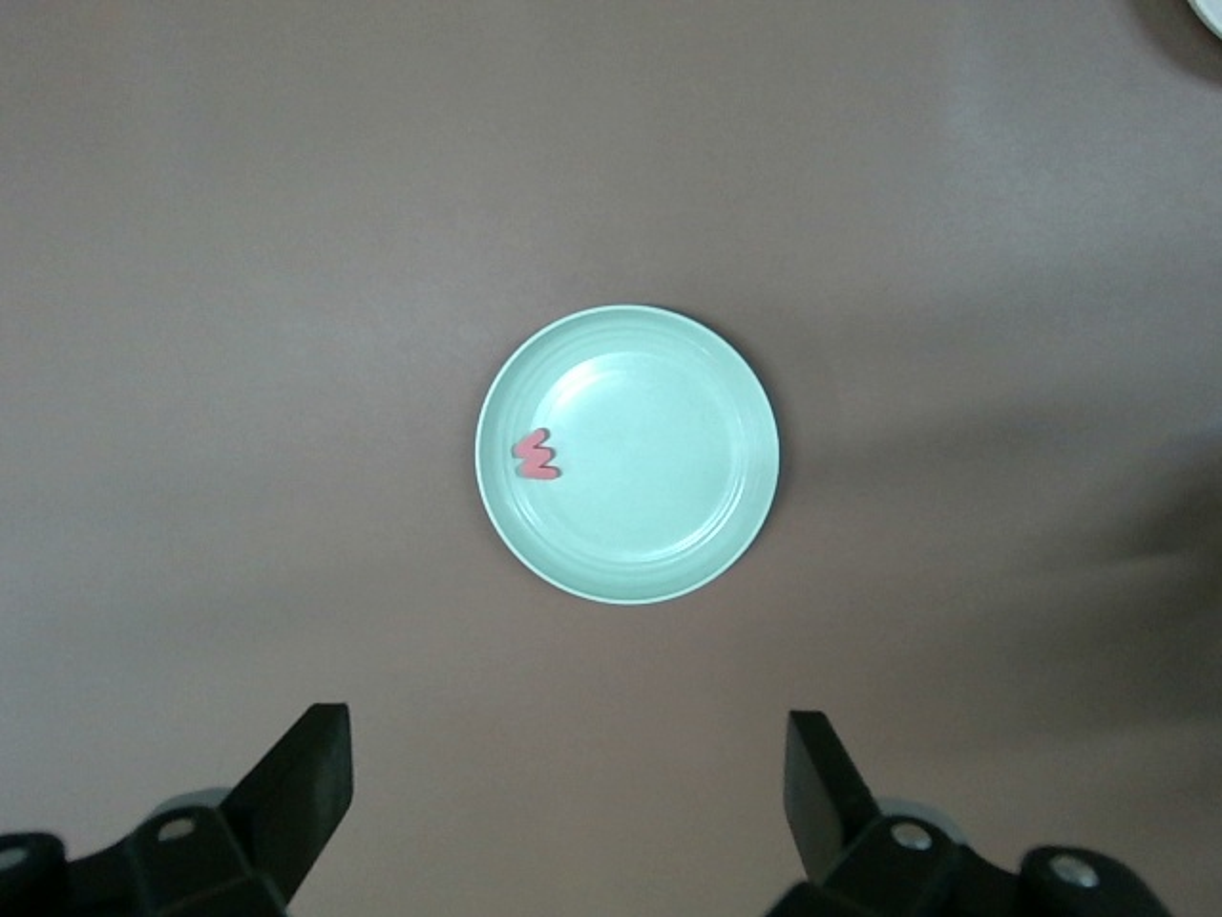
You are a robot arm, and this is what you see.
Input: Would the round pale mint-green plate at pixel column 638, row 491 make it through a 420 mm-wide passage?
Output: yep
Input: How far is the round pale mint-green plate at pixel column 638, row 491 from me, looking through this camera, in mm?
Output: 512 mm
